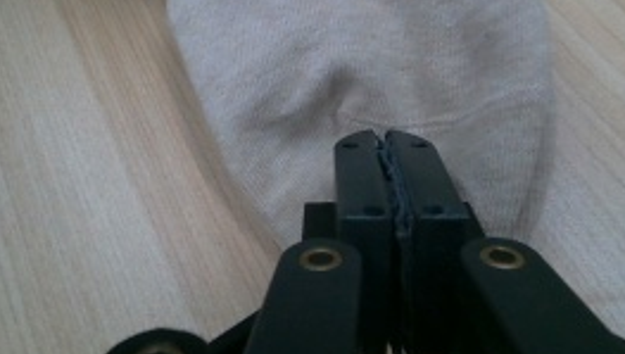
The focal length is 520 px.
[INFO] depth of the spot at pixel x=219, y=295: 11.3cm
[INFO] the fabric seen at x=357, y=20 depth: 10.5cm
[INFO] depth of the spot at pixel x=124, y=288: 11.6cm
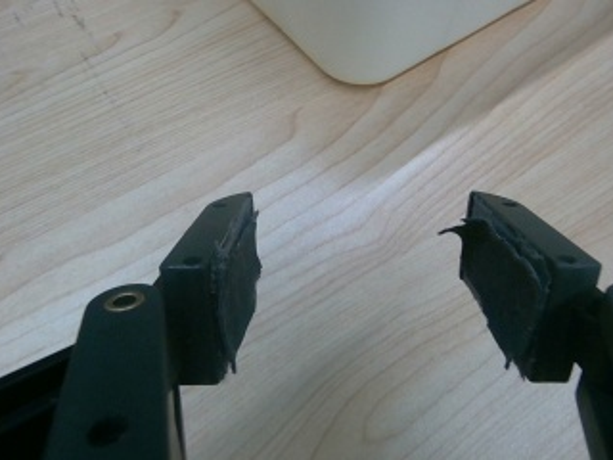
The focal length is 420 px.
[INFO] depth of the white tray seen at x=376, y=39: 17.6cm
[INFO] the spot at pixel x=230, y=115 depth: 19.6cm
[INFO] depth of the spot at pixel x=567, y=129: 18.8cm
